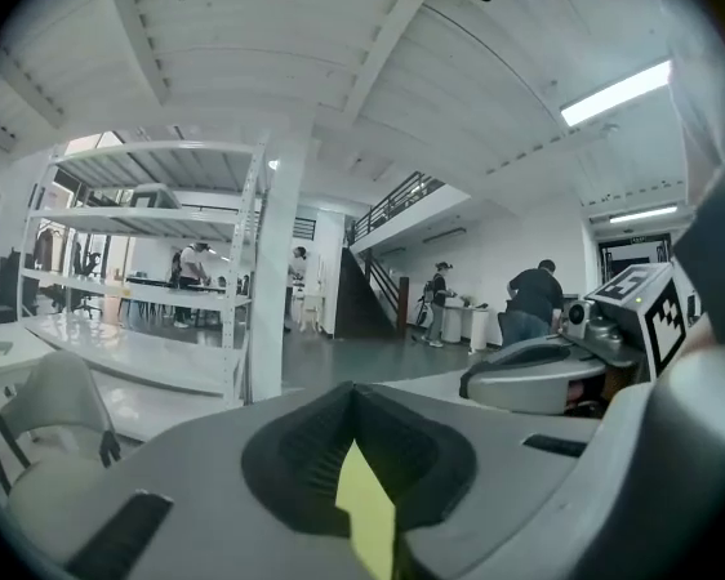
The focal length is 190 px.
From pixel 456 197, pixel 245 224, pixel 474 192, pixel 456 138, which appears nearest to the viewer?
pixel 245 224

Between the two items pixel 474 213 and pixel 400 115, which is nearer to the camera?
pixel 400 115

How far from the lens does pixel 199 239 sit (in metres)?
1.217

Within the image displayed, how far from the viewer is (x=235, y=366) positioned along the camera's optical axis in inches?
43.09

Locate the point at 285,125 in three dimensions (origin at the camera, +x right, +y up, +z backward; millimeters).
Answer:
(-716, 1543, -1410)

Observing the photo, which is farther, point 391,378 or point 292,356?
point 292,356

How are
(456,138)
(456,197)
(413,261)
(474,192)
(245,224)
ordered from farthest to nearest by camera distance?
1. (413,261)
2. (456,197)
3. (474,192)
4. (456,138)
5. (245,224)

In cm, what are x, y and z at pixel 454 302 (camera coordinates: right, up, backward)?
(193.2, -26.7, -388.3)

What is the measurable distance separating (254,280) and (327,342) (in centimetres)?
204.5

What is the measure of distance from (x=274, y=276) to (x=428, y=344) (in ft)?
10.079

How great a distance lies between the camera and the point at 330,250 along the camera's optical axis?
12.803 feet

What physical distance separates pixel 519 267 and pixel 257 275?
12.680ft

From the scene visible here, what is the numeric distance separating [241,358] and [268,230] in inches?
37.02

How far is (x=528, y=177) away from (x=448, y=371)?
2.855 metres

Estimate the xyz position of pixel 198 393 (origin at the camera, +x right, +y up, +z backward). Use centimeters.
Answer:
(-136.0, -88.6, -122.7)

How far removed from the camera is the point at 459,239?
13.417ft

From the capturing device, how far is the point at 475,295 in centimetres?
365.7

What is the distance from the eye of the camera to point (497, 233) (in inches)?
129.24

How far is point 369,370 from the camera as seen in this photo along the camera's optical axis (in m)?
2.084

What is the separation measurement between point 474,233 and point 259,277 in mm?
4121

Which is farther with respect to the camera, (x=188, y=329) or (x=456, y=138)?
(x=188, y=329)

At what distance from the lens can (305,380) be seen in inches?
65.79

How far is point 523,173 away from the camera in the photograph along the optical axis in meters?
1.960
